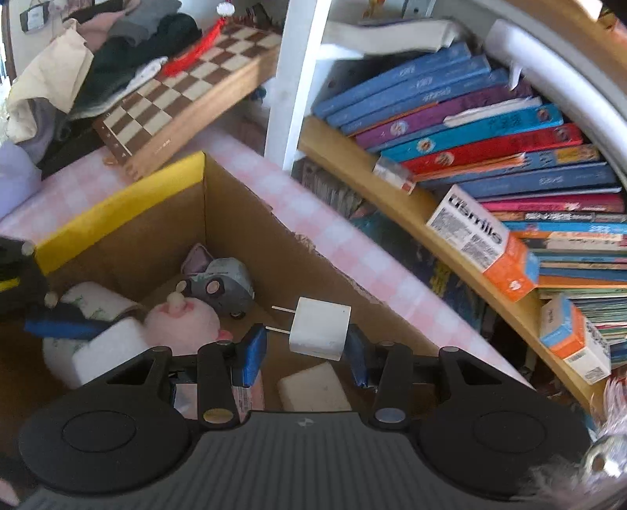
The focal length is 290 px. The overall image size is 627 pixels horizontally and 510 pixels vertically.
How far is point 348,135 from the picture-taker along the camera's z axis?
0.38 m

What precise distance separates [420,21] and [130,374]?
1.088 ft

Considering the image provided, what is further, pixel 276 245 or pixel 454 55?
pixel 454 55

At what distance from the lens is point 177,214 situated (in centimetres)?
20.5

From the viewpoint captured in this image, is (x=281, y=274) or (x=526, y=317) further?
(x=526, y=317)

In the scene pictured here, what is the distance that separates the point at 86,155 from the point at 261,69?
11.32 inches

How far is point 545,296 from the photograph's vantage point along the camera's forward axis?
27.7cm

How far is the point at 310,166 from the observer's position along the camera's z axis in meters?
0.42

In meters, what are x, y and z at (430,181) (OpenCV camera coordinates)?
(0.156, -0.098, 0.326)

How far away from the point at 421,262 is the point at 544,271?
184 millimetres

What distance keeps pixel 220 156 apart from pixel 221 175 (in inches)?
8.16

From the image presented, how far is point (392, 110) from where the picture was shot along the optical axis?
1.032 ft

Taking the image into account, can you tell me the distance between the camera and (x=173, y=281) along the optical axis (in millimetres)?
250

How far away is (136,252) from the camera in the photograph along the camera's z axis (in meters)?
0.19

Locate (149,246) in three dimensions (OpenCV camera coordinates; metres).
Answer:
(-0.117, -0.011, 0.203)

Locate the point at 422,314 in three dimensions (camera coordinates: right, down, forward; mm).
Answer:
(125, 56, 287)

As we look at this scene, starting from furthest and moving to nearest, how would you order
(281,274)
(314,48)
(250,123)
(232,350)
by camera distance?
(250,123), (314,48), (281,274), (232,350)

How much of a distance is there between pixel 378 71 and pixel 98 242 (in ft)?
1.19

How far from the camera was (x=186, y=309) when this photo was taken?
0.18 m

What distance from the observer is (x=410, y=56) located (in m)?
0.27

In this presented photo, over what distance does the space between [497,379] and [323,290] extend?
0.12 m

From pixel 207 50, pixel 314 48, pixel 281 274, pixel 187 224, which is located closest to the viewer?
pixel 281 274

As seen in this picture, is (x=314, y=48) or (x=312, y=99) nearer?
(x=314, y=48)
